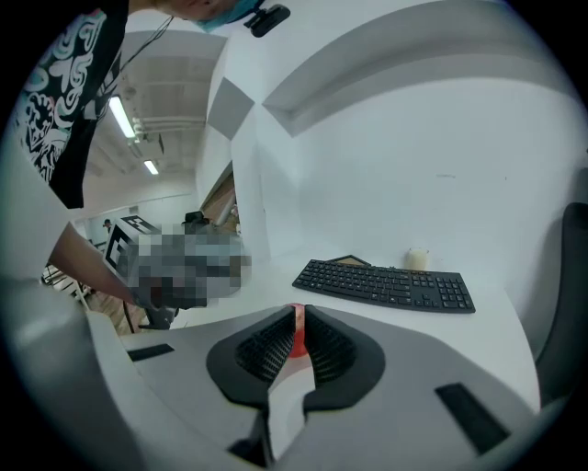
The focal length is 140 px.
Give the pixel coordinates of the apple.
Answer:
(298, 337)

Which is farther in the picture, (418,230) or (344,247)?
(344,247)

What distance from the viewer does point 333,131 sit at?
1.505 feet

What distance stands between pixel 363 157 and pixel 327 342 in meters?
0.517

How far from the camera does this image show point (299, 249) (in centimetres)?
68.5

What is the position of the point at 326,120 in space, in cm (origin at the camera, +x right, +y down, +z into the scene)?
(12.5, -47.5, 46.2)

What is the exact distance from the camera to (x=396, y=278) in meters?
0.296

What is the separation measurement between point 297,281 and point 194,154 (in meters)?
5.142

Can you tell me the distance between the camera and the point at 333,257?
0.556 m

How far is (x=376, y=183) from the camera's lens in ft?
1.313

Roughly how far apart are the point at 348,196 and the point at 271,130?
0.473 m

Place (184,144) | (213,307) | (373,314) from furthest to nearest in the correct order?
(184,144) → (213,307) → (373,314)

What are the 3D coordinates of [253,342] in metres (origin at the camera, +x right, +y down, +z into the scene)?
(-0.023, 0.058, 0.064)

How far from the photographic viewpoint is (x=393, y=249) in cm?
40.1

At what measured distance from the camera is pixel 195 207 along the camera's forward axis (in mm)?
4860

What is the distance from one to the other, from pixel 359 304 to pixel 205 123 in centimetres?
357.5

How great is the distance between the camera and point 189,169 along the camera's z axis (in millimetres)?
4324

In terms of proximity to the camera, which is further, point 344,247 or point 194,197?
point 194,197
